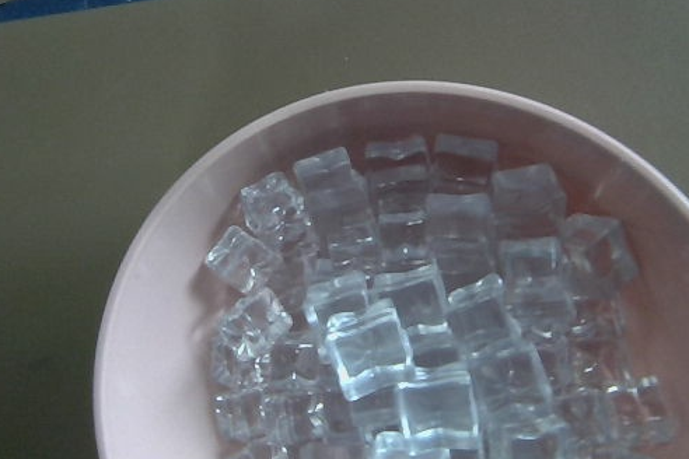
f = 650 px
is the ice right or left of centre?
left
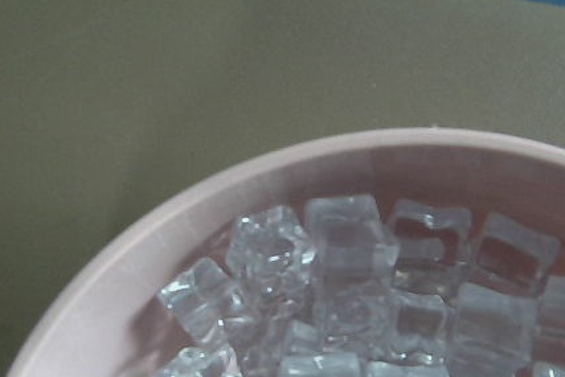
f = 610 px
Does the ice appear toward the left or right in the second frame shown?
right
